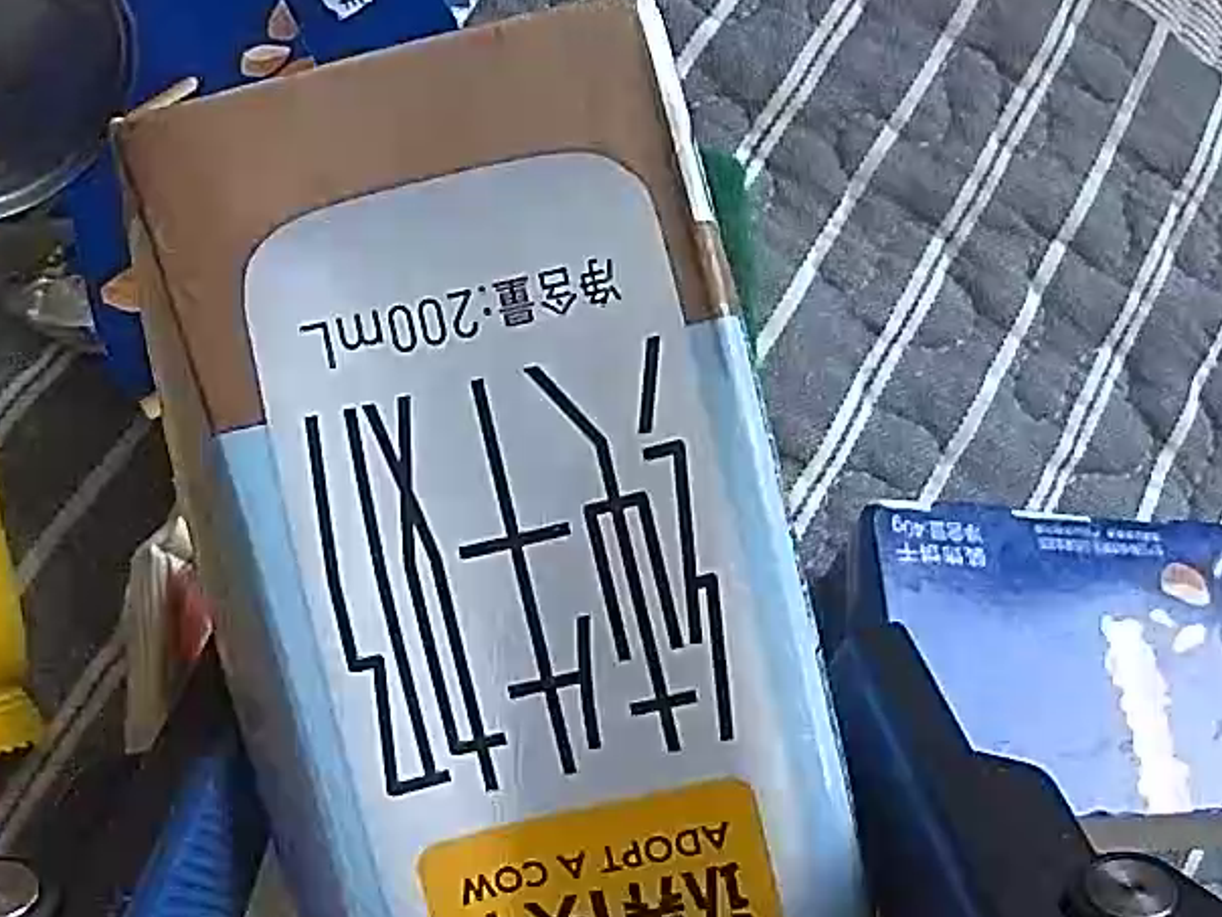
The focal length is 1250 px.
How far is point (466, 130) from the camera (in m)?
0.096
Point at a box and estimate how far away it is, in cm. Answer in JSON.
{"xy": [438, 312], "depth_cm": 9.4}
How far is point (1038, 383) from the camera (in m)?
0.229
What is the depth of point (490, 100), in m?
0.096
